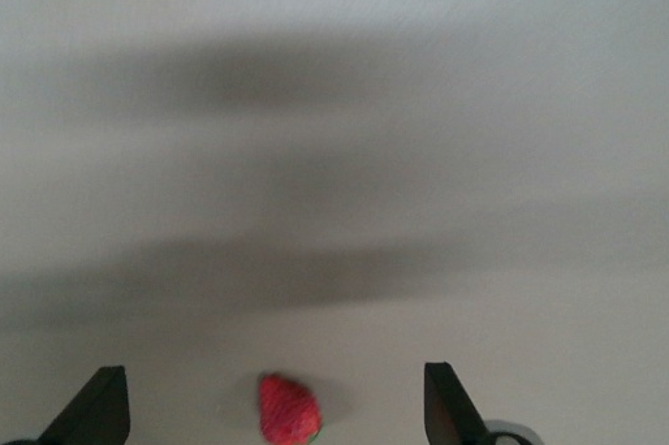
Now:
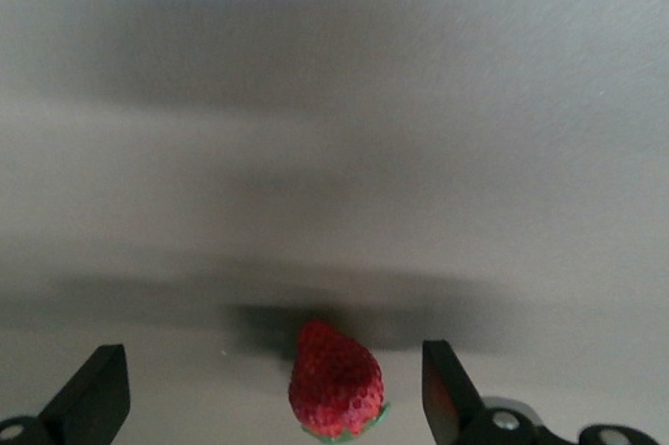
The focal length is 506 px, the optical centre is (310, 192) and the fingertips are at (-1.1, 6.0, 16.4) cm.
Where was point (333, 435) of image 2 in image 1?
out of view
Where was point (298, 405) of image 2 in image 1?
[263, 429]
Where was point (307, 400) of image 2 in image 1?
[268, 426]
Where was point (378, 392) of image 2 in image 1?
[316, 416]
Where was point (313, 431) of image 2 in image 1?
out of view
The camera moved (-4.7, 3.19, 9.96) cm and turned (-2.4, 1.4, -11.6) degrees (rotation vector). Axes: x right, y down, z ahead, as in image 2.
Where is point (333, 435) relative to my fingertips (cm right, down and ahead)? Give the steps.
Same point in image 1: out of view, so can't triangulate
Estimated depth: about 14.6 cm
Right of the camera = (x - centre x) * depth / focal length = (333 - 310) * 14.6 / 506 = 0.7 cm
Down from the camera = (y - centre y) * depth / focal length = (435 - 192) * 14.6 / 506 = 7.0 cm
From the fingertips = (right, down, depth) - fingertips = (0.7, 7.0, 14.6) - (-1.1, 6.0, 16.4) = (1.8, 1.0, -1.8) cm
Between the fingers? yes
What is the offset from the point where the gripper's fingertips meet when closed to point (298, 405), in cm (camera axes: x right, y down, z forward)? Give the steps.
Same point in image 1: (263, 429)
Lens distortion: small
Without the rotation = (263, 429) rotated by (2.4, -1.4, 11.6) degrees = (208, 389)
Shift in x = 208 - 298 = -90 px
Pixels from centre = 208 - 310 = -102 px
Depth = (focal length * move right - pixels from centre * move ahead) / shift = (506 * (-4.7) - (-102) * 9.96) / (-90) = (-2378.2 - (-1015.92)) / (-90) = -1362.28 / (-90) = 15.1 cm
Right of the camera = (x - centre x) * depth / focal length = (298 - 310) * 15.1 / 506 = -0.4 cm
Down from the camera = (y - centre y) * depth / focal length = (405 - 192) * 15.1 / 506 = 6.4 cm
From the fingertips = (right, down, depth) - fingertips = (-0.4, 6.4, 15.1) - (-1.1, 6.0, 16.4) = (0.7, 0.4, -1.3) cm
Between the fingers? yes
